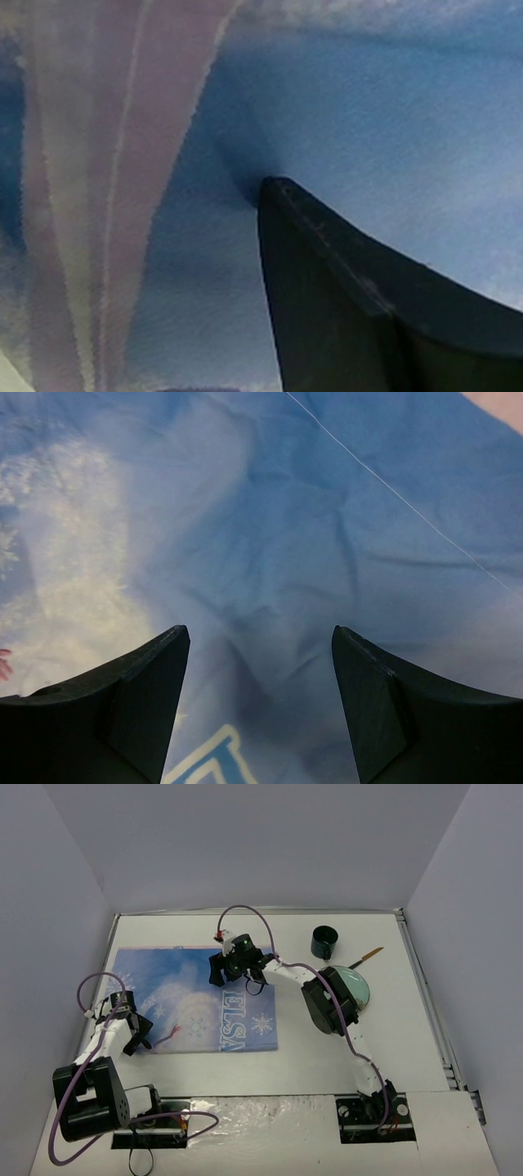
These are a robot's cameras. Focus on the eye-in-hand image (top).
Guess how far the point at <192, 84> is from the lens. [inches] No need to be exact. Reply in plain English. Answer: The point at <192, 84> is at a depth of 5 in.
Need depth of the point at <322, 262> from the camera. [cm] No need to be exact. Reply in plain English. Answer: From the lens, the point at <322, 262> is about 10 cm away.
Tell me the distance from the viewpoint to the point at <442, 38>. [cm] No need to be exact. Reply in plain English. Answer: In camera coordinates, the point at <442, 38> has a depth of 14 cm.
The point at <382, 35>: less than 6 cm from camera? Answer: Nope
